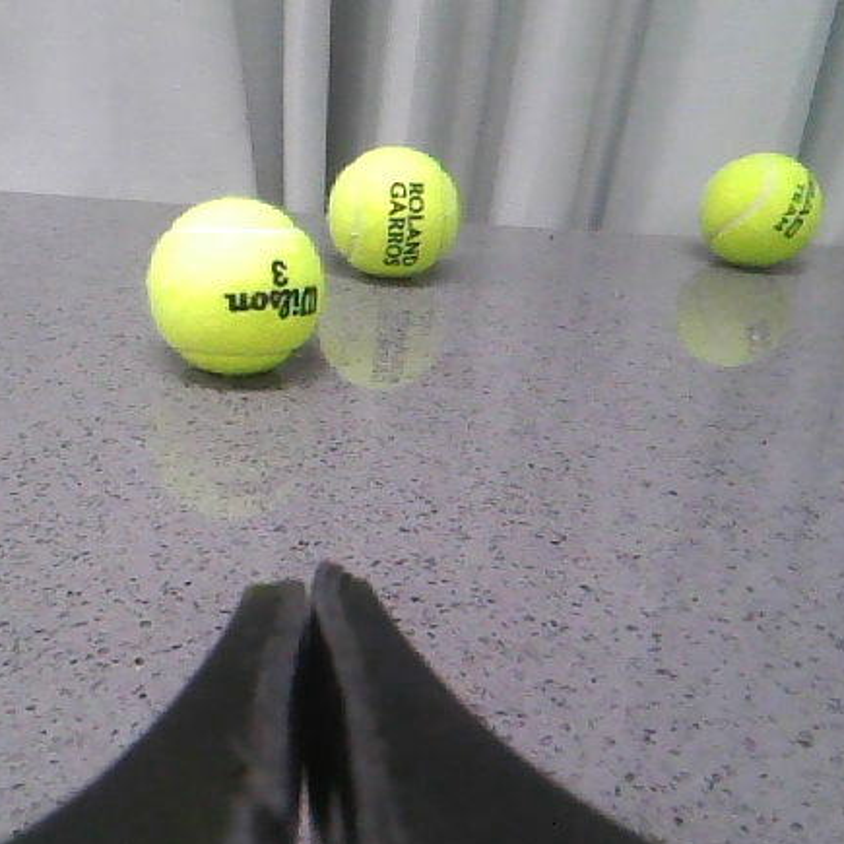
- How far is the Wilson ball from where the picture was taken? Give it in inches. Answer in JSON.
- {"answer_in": 13.3}
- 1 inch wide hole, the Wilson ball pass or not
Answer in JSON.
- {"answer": false}
